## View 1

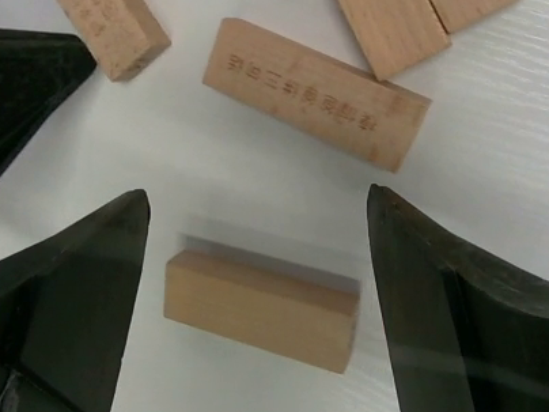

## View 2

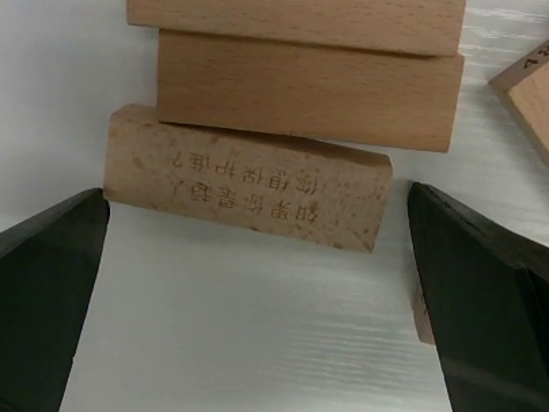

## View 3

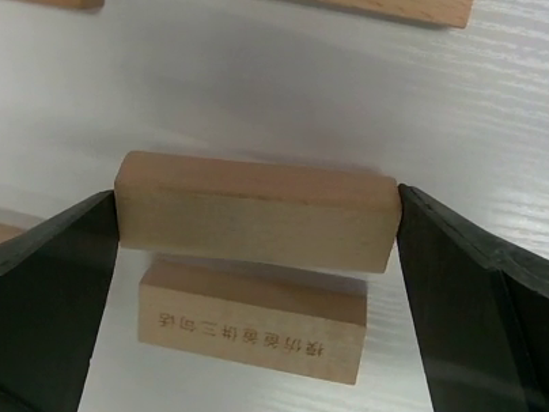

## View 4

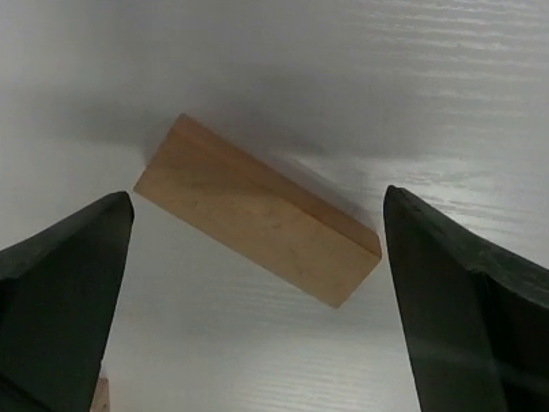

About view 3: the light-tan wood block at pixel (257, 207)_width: 27 millimeters
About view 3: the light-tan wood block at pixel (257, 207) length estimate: 75 millimeters
